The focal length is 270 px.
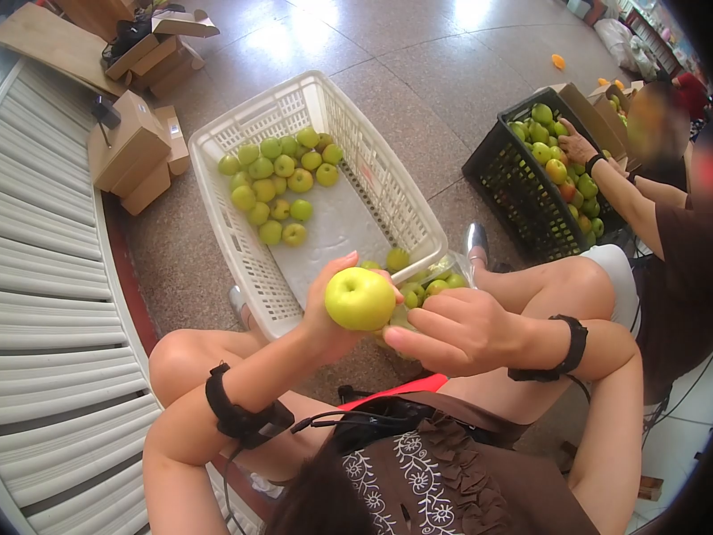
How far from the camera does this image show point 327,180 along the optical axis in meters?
0.731

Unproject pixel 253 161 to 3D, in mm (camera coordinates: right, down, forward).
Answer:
(-263, -275, 633)

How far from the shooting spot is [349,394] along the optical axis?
70.3 centimetres

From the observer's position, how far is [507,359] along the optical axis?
20.2 cm

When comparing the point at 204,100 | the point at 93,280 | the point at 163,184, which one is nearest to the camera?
the point at 93,280

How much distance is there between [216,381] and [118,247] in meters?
0.994

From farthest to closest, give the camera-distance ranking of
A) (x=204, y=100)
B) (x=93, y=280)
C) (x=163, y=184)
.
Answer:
(x=204, y=100) → (x=163, y=184) → (x=93, y=280)

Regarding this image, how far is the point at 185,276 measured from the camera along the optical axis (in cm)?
74.7

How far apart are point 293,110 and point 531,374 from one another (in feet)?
2.432

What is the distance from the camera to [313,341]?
0.232 meters

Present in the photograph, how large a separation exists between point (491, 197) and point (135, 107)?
1192mm

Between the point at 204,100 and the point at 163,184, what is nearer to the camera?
the point at 163,184

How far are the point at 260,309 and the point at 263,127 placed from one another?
47.5 cm

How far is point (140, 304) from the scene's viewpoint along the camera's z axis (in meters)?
0.693

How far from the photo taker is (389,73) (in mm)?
842

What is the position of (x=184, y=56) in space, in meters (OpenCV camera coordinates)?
(-0.762, -0.974, 0.779)

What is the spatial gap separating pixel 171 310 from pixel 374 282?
2.635 ft

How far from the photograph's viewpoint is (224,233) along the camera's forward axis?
0.489 metres

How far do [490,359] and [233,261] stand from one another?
1.458ft

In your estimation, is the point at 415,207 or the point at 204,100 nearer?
the point at 415,207

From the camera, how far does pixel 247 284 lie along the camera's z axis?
47.7 cm

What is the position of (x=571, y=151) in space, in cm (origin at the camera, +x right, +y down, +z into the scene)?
(57.8, -29.2, 50.4)
